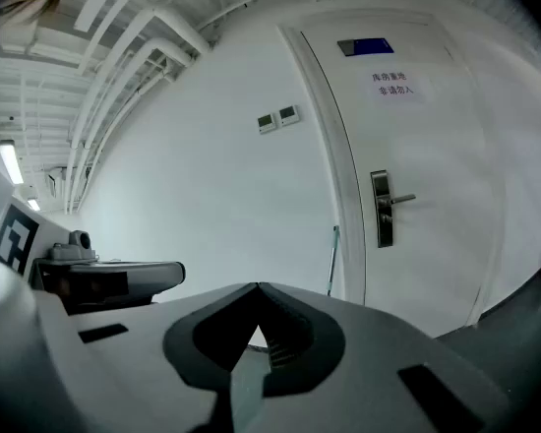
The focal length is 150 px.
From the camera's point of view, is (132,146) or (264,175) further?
(132,146)

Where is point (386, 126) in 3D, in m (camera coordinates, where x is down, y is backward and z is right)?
(-0.383, -0.498, 0.516)

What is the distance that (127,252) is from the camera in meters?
1.312

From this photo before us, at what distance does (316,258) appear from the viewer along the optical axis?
70.5cm

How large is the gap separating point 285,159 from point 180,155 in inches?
27.60

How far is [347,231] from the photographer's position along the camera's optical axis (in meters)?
0.629

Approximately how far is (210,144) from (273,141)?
385 millimetres

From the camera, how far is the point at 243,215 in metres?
0.771

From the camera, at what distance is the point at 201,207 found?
0.845 m

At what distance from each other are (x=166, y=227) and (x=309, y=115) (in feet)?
3.869

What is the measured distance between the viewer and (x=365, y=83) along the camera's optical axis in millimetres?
472

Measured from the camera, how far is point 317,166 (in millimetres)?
630

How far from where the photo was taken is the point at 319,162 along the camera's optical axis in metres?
0.624

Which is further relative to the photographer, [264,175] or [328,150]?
[264,175]

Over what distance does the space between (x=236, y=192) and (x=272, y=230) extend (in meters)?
0.275

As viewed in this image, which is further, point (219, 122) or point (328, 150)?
point (219, 122)

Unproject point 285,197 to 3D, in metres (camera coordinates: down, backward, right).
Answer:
(-0.090, -0.694, 0.072)

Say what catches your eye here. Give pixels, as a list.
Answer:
- metal lever handle [404, 198]
